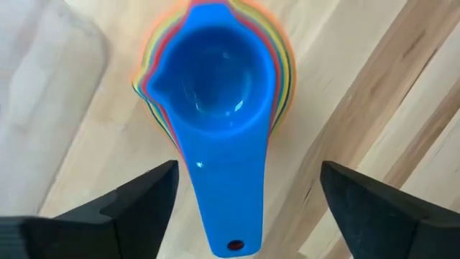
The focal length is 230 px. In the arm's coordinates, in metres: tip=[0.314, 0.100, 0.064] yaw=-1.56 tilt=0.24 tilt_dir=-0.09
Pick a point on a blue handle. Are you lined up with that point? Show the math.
Blue handle: at (226, 208)
Spot straight below the gripper: (251, 169)
Gap right in the picture ≈ -0.012 m
Gap up in the picture ≈ -0.022 m
Picture right, in the arm's axes = (cos(yaw), sin(yaw)) = (cos(-1.56), sin(-1.56)) = (0.011, -1.000)
Picture up, in the arm's axes = (-sin(yaw), cos(yaw)) = (1.000, 0.011)
Move = gap right × picture right + gap up × picture up = -0.012 × (0.011, -1.000) + (-0.022) × (1.000, 0.011) = (-0.022, 0.012) m
New position = tip + move = (0.314, 0.100) + (-0.022, 0.012) = (0.292, 0.112) m
Distance to move = √((-0.022)² + 0.012²) = 0.025 m
Lined up (within 0.02 m)? 0.025 ≥ 0.02, so no
